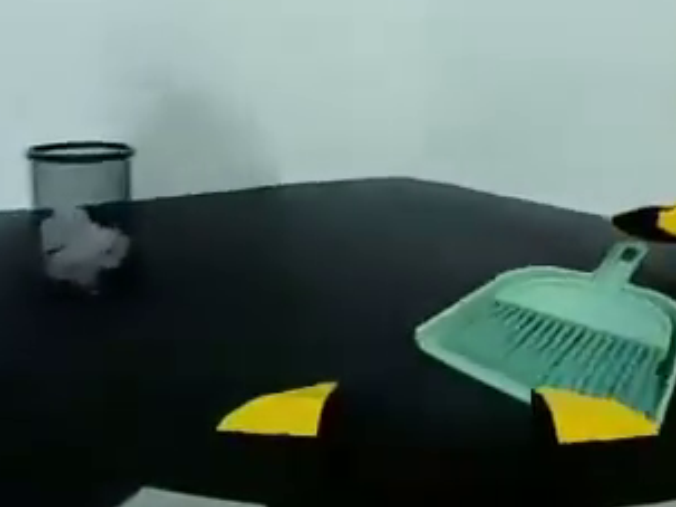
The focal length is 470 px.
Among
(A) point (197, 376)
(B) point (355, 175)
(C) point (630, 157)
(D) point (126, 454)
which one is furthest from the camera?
(B) point (355, 175)

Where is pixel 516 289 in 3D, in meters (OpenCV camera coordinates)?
(0.120, 0.027, 0.306)

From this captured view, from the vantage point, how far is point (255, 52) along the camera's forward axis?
0.632m

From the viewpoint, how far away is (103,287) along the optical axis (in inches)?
12.51

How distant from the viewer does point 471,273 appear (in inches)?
15.56

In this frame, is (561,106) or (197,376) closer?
(197,376)

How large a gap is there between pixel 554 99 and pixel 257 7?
1.592 ft

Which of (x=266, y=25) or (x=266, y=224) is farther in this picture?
(x=266, y=25)

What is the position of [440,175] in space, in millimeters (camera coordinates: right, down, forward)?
(193, -147, 866)

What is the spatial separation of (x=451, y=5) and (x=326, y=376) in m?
0.770

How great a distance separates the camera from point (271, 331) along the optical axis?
285 mm

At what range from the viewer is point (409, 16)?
78.0 centimetres

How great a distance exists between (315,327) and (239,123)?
450 millimetres

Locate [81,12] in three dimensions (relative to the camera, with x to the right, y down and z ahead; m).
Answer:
(-0.331, -0.266, 0.459)

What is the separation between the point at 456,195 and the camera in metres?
0.748

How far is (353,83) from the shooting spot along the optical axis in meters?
0.761

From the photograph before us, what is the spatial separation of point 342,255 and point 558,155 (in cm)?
45.3

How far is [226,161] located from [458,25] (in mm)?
485

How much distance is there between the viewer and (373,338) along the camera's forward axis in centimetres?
28.5

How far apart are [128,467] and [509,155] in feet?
2.426

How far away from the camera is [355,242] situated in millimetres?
471

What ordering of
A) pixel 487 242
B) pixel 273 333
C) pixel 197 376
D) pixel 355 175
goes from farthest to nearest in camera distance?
pixel 355 175
pixel 487 242
pixel 273 333
pixel 197 376

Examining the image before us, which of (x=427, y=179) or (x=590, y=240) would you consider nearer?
(x=590, y=240)
